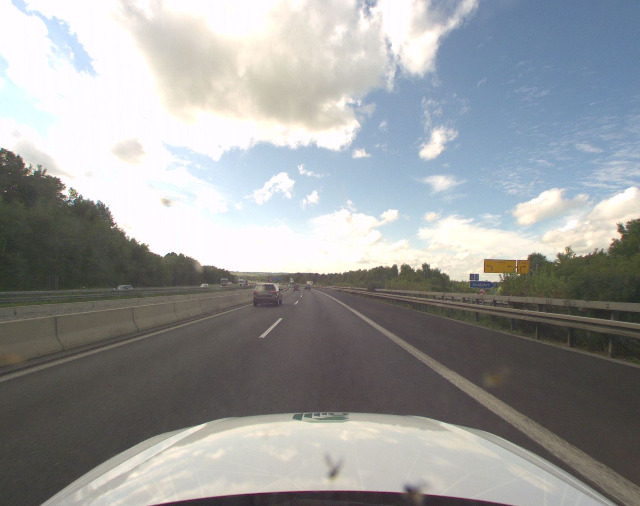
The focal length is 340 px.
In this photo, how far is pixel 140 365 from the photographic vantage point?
6.49 metres

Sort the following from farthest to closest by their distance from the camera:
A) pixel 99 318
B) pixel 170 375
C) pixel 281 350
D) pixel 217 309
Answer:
1. pixel 217 309
2. pixel 99 318
3. pixel 281 350
4. pixel 170 375

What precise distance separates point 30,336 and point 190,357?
3.62 meters

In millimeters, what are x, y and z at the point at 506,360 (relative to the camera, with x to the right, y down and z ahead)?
(3678, 2110, 6668)

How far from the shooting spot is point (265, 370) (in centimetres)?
611

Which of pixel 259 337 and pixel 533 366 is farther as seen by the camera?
pixel 259 337

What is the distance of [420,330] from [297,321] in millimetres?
5382

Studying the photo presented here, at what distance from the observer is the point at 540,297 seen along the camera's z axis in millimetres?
10289

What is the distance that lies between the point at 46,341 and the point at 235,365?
4.88 m

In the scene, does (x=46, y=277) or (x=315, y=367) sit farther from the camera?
(x=46, y=277)

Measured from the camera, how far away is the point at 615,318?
7900 millimetres

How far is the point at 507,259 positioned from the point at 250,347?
66.2m

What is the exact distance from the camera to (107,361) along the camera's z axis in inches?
271

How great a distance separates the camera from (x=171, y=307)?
14720 mm

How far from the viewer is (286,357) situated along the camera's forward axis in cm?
710

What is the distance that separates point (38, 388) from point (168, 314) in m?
9.60

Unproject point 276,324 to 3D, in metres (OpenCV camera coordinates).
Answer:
(-1.74, 2.83, 13.40)

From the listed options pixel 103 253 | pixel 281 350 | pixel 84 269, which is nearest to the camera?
pixel 281 350

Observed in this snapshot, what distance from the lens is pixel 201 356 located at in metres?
7.30

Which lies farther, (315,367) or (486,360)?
(486,360)

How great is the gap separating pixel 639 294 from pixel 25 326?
1404 centimetres

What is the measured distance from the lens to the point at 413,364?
21.0 feet

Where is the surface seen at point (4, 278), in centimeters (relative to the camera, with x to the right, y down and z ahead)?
(-4043, 333, 4317)
